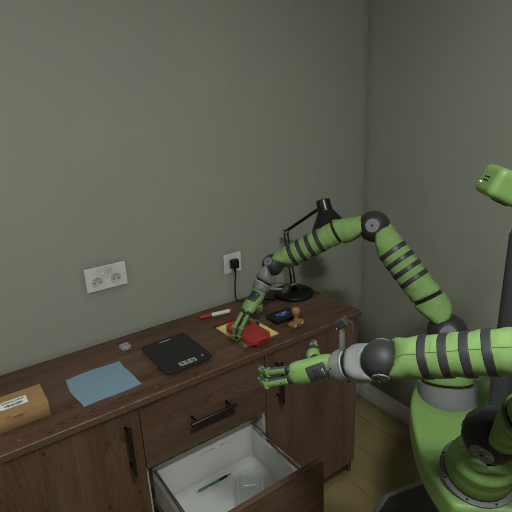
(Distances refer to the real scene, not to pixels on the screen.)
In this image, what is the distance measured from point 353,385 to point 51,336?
1.188 meters

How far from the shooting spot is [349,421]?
6.620ft

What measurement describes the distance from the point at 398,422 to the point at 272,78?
5.852 feet

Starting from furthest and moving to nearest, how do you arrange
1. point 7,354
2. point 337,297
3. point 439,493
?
point 337,297 → point 7,354 → point 439,493

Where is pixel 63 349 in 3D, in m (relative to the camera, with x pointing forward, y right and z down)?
(1.645, -0.667, 0.324)

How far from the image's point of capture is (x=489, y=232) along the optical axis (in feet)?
6.043

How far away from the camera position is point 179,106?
167.8 cm

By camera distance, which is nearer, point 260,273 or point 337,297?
point 260,273

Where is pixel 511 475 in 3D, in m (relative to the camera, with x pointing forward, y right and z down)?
(1.030, 0.554, 0.476)

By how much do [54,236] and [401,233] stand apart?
4.856 feet

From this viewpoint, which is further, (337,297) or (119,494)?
(337,297)

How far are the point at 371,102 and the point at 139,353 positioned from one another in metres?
1.492

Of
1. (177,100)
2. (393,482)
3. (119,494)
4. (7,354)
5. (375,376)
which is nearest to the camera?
(375,376)

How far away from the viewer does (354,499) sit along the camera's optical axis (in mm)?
1990

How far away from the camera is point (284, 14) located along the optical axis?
6.020 feet

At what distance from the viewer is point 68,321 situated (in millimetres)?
1632

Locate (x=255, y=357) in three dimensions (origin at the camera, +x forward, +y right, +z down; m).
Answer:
(1.600, -0.002, 0.342)

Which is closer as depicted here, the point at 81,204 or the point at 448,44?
the point at 81,204

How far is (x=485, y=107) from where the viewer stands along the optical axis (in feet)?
5.734

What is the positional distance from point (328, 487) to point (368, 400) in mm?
673

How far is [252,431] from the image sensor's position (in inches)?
68.79

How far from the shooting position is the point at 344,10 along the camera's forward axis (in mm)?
1997

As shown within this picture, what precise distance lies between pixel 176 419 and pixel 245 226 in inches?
32.39
